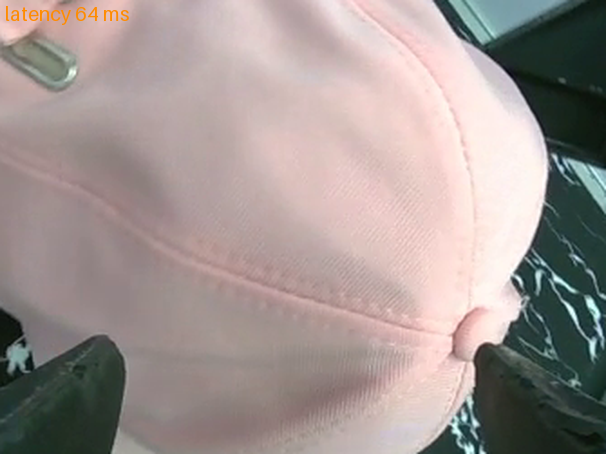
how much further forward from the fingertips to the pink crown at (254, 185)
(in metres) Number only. 0.038
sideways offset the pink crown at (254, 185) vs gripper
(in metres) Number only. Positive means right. -0.011
